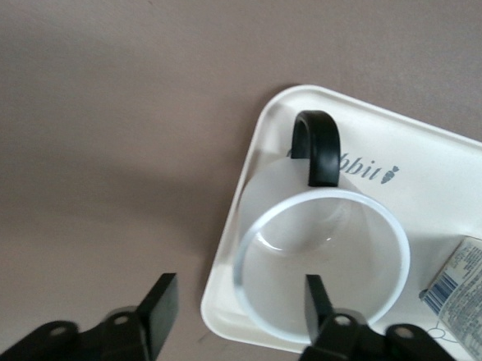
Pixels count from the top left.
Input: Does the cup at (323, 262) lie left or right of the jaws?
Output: right
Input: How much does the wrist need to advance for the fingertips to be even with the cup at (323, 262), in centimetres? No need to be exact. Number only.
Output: 7
